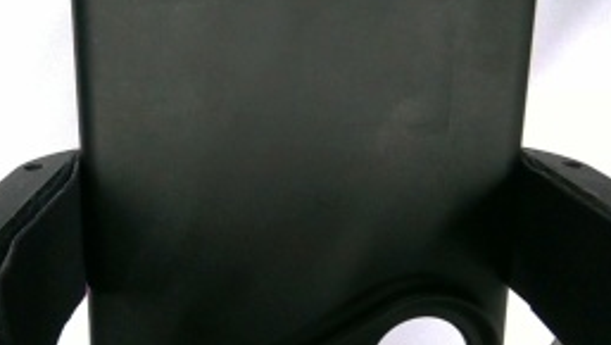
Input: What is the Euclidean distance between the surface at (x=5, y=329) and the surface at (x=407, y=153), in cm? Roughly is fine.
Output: Around 6 cm.
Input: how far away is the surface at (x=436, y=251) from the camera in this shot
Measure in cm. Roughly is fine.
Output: 9 cm.
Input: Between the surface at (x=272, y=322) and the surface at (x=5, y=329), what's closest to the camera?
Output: The surface at (x=5, y=329) is the nearer one.
